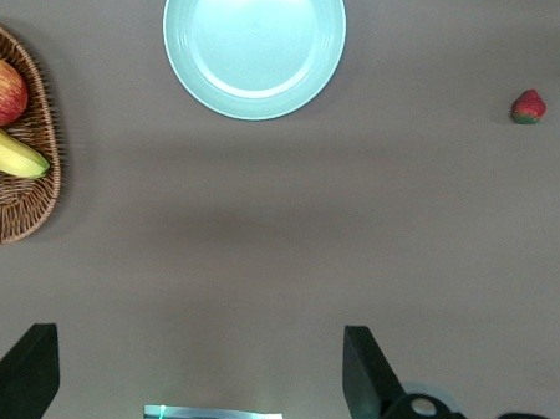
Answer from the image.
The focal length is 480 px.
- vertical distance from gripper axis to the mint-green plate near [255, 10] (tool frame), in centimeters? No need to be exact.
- 19 cm up in the wrist view.
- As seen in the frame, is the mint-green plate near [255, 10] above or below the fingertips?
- In the frame, the mint-green plate near [255, 10] is above the fingertips.
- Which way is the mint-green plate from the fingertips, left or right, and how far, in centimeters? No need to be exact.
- I'd say 3 cm right.
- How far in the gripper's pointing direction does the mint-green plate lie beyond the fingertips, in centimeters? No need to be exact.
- Roughly 39 cm ahead of the tips.
